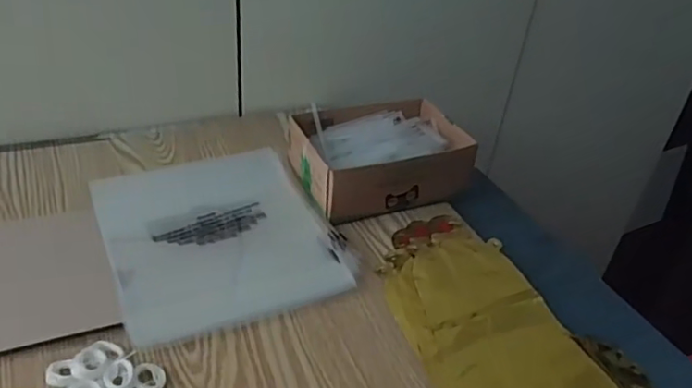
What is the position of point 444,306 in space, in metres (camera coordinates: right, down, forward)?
(0.091, 0.104, 0.555)

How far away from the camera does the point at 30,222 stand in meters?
0.61

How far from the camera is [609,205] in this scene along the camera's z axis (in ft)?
4.28

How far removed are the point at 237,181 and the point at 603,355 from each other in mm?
412

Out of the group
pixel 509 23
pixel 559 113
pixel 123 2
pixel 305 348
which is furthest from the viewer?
pixel 559 113

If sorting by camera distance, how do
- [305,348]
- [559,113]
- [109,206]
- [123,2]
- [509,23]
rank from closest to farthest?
[305,348]
[109,206]
[123,2]
[509,23]
[559,113]

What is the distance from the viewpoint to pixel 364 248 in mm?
621

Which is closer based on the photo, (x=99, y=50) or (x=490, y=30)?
(x=99, y=50)

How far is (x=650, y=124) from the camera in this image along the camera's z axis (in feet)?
4.07

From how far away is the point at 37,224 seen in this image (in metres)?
0.61

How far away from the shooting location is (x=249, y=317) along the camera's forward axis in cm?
53.4

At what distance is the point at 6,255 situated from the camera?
58.0 cm

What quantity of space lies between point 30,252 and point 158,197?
0.434 ft

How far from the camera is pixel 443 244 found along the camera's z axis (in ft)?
2.09

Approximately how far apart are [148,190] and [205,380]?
24.2 centimetres

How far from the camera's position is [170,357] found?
1.607ft

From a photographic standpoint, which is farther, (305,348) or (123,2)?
(123,2)

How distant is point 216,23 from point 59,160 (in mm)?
255

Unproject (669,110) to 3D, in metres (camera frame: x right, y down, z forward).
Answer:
(0.661, -0.171, 1.225)

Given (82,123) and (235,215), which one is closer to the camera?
(235,215)

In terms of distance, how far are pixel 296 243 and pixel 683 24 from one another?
36.37 inches

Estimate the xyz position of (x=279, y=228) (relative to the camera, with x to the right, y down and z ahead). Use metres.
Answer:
(-0.068, 0.036, 0.620)

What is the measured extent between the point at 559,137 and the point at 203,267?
33.82 inches
